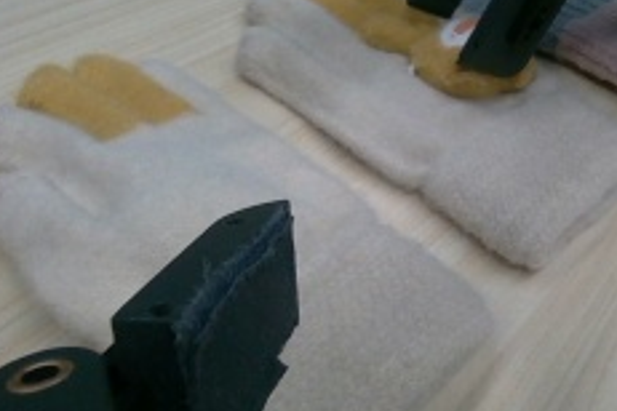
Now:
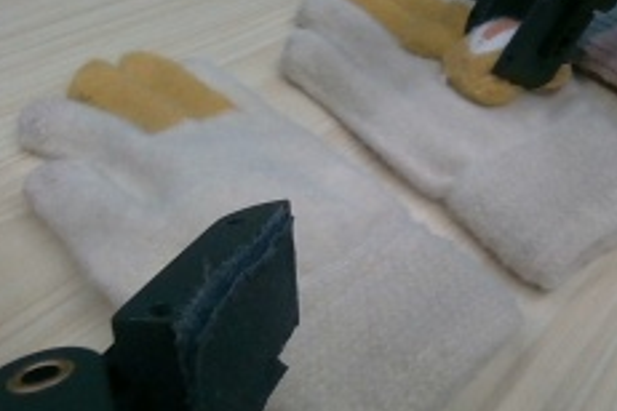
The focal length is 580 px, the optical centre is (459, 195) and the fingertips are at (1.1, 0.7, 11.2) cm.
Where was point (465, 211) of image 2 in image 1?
[443, 198]
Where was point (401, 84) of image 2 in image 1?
[367, 77]
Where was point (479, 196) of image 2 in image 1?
[457, 182]
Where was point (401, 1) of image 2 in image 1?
out of view
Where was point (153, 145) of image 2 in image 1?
[105, 153]
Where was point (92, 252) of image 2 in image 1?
[38, 269]
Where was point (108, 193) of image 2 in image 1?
[56, 206]
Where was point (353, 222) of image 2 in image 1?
[317, 227]
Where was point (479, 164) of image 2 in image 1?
[454, 150]
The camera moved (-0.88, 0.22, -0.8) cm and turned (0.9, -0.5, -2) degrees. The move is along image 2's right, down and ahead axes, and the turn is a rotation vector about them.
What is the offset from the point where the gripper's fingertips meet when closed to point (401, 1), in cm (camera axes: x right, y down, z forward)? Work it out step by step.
In image 1: out of view, so can't triangulate
Depth: about 28.0 cm
Right of the camera = (x - centre x) * depth / focal length = (401 - 459) * 28.0 / 580 = -2.8 cm
Down from the camera = (y - centre y) * depth / focal length = (1 - 195) * 28.0 / 580 = -9.4 cm
Offset = (right, down, depth) - fingertips = (-2.8, -9.4, 28.0) - (1.1, 0.7, 11.2) = (-3.9, -10.1, 16.8) cm
Would the fingertips close on that exact spot? no
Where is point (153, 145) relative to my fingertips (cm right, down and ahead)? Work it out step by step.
In image 1: (105, 153)
Lens distortion: small
Without the rotation = (105, 153) rotated by (-0.9, 0.5, 2) degrees = (114, 150)
Disparity in x = 114 - 153 = -39 px
Pixels from centre = 114 - 459 = -345 px
Depth = (focal length * move right - pixels from centre * move ahead) / disparity = (580 * (-0.88) - (-345) * (-0.8)) / (-39) = (-510.4 - 276) / (-39) = -786.4 / (-39) = 20.2 cm
Right of the camera = (x - centre x) * depth / focal length = (153 - 459) * 20.2 / 580 = -10.7 cm
Down from the camera = (y - centre y) * depth / focal length = (145 - 195) * 20.2 / 580 = -1.7 cm
Offset = (right, down, depth) - fingertips = (-10.7, -1.7, 20.2) - (1.1, 0.7, 11.2) = (-11.8, -2.4, 9.0) cm
Would the fingertips close on that exact spot? no
